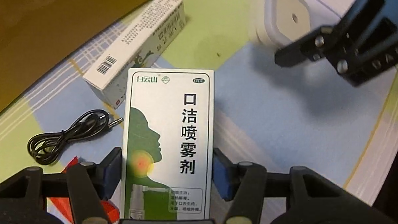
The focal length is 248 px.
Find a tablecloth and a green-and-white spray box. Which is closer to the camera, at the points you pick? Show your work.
Tablecloth: at (238, 93), depth ≈ 22.1 cm
Green-and-white spray box: at (168, 142), depth ≈ 14.2 cm
Compare the depths: 14.2 < 22.1
Closer: green-and-white spray box
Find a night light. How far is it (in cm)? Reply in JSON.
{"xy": [282, 14], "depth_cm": 15.5}
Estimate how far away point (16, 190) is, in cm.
7.8
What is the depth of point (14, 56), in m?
0.204
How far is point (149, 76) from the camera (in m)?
0.154
